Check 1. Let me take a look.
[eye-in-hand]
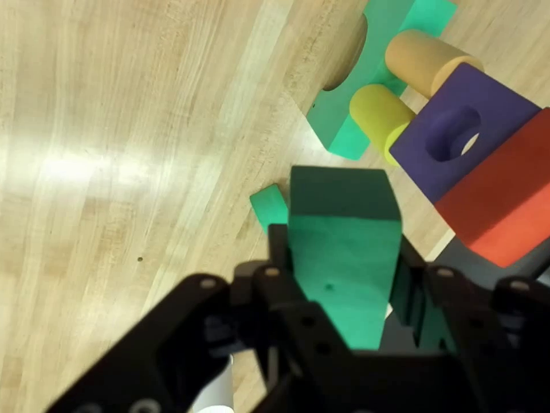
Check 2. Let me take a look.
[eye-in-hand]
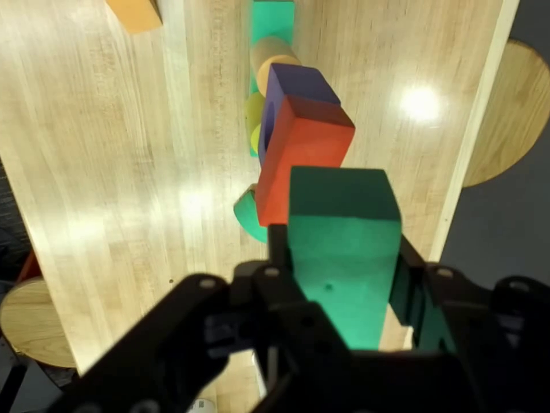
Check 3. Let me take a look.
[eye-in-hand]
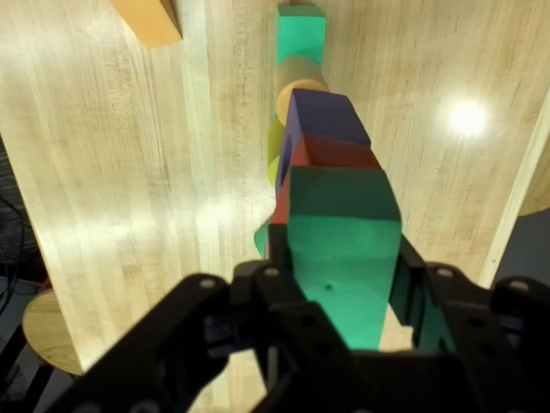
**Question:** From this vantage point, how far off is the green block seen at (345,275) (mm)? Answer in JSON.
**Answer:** {"estimate_mm": 150}

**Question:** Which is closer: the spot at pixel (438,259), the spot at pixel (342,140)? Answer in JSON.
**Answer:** {"estimate": "spot at pixel (342,140)"}

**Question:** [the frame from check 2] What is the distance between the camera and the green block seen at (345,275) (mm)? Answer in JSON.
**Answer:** {"estimate_mm": 153}

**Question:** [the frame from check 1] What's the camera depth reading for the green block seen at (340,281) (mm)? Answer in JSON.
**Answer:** {"estimate_mm": 154}

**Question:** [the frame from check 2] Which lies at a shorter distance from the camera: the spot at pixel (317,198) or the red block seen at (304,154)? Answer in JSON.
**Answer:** {"estimate": "spot at pixel (317,198)"}

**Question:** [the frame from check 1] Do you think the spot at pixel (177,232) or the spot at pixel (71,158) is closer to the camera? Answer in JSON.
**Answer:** {"estimate": "spot at pixel (71,158)"}

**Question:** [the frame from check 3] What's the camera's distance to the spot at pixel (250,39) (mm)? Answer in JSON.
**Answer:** {"estimate_mm": 407}

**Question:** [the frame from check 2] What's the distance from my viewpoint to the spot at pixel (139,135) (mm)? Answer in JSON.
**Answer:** {"estimate_mm": 499}

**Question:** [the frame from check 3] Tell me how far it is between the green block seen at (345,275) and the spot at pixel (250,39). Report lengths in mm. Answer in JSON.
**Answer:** {"estimate_mm": 321}

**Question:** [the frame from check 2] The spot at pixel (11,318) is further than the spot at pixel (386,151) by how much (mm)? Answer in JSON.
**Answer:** {"estimate_mm": 492}

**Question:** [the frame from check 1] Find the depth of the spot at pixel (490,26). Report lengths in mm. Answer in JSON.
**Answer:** {"estimate_mm": 444}

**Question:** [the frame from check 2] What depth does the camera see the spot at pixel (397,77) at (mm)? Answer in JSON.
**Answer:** {"estimate_mm": 503}

